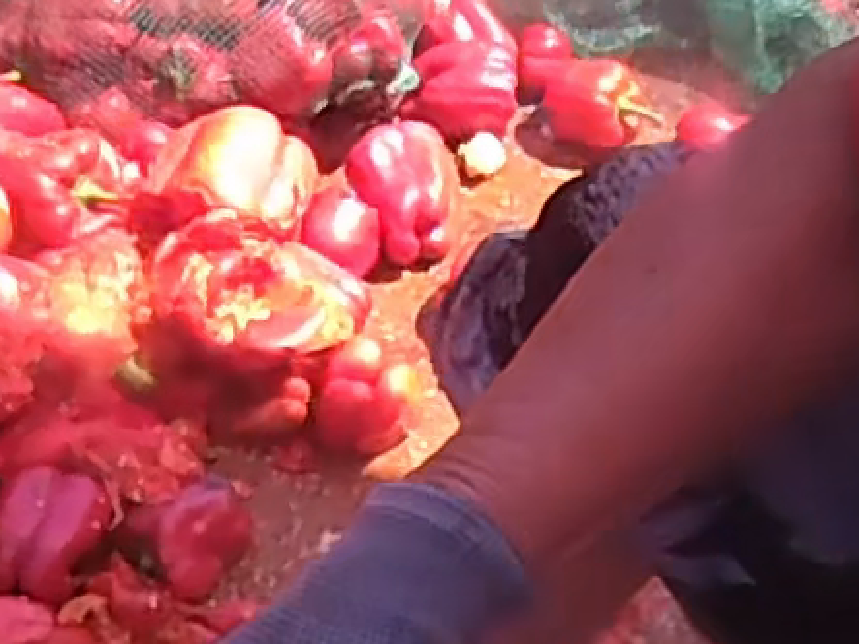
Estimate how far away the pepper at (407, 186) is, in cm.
104.5
